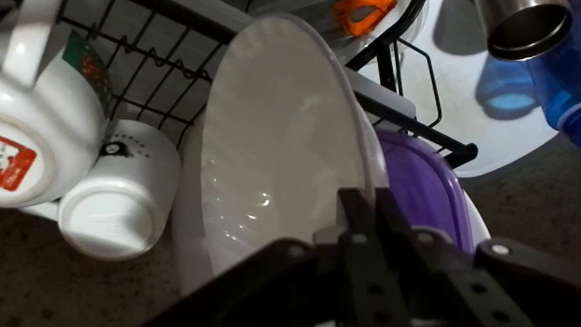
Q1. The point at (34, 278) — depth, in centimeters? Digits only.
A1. 39.0

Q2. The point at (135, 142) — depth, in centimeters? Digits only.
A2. 37.6

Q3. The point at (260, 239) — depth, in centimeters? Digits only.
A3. 24.6

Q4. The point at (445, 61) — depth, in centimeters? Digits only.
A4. 67.0

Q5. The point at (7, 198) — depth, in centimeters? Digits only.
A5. 28.4

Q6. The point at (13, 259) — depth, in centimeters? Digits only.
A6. 38.5

